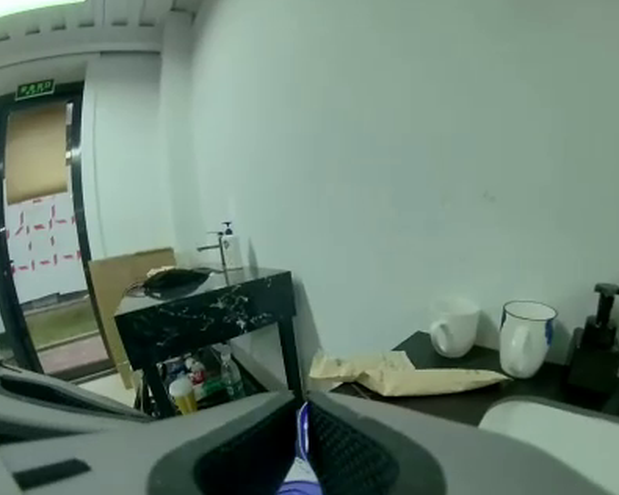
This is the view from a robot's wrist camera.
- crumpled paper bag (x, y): (409,375)
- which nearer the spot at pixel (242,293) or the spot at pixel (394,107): spot at pixel (394,107)
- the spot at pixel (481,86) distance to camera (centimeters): 29
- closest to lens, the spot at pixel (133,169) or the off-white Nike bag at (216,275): no off-white Nike bag visible
